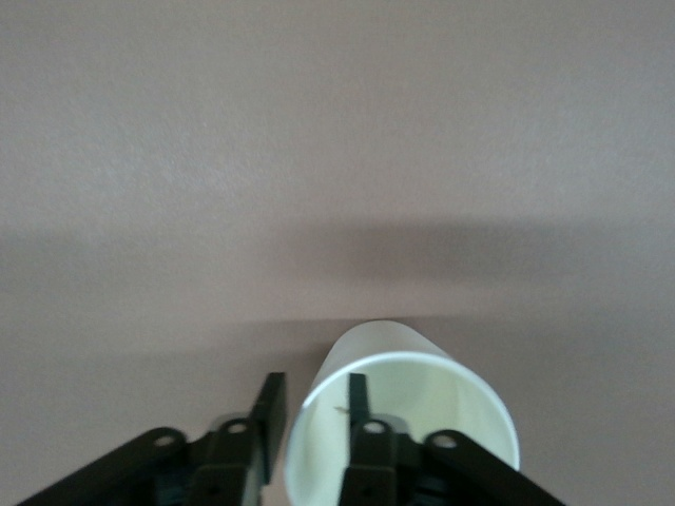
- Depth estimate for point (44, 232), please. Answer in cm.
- About 20.1 centimeters.
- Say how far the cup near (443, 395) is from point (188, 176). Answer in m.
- About 0.168 meters.
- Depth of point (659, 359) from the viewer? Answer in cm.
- About 22.1 centimeters.
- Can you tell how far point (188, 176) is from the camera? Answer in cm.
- About 20.1 centimeters.
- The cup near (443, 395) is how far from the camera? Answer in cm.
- About 20.6 centimeters.
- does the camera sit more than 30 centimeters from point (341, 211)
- No.
